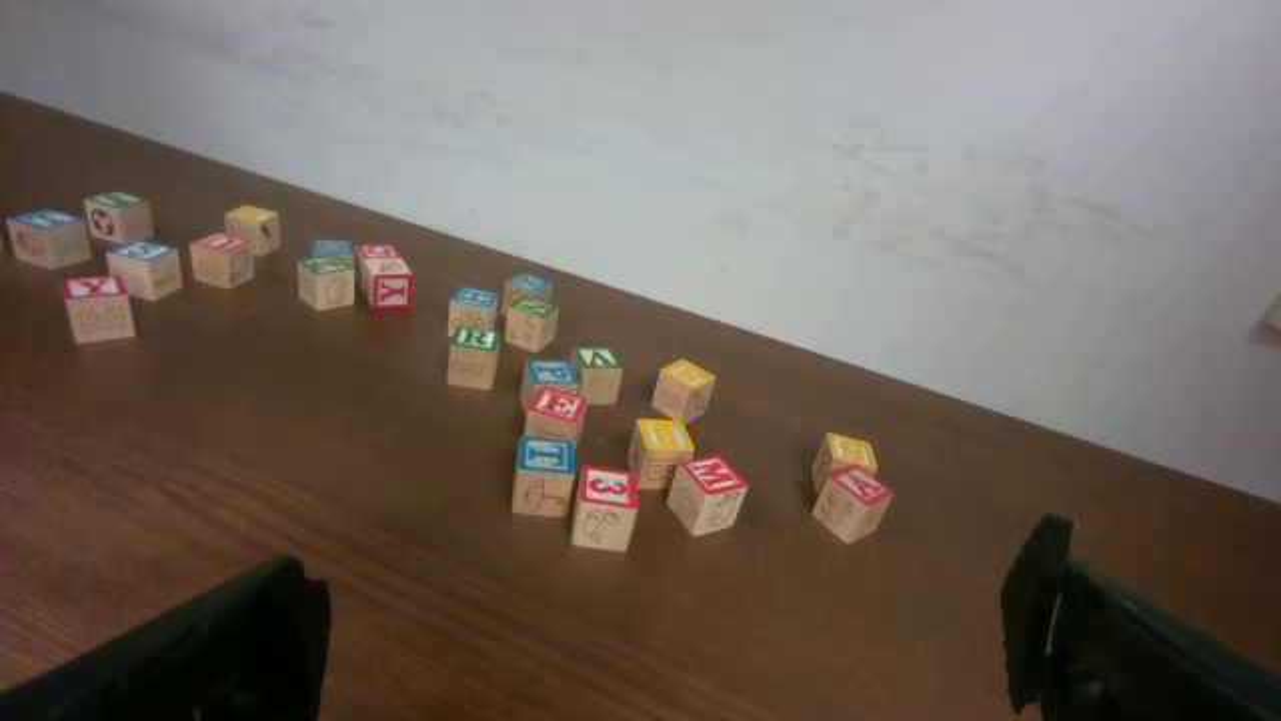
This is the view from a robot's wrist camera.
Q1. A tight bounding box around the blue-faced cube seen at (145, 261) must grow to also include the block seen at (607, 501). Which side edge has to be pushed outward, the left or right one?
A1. right

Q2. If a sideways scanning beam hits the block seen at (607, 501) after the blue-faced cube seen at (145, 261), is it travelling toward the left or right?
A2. right

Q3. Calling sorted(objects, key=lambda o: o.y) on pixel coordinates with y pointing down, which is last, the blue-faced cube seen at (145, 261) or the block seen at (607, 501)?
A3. the block

